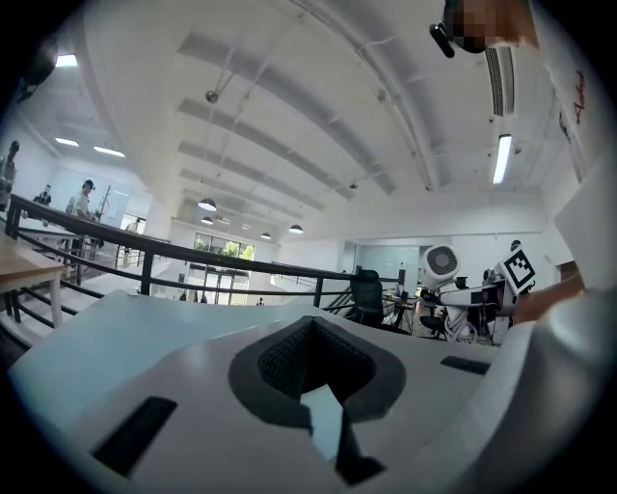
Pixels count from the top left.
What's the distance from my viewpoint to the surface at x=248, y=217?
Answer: 6.606 m.
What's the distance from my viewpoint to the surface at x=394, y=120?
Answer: 1.690 m.
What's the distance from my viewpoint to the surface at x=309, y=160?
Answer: 3.650 m.
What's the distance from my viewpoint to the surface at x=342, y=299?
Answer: 3.720 m.
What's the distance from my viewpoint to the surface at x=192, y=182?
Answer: 4.466 m.
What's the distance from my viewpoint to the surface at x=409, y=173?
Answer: 3.113 m.
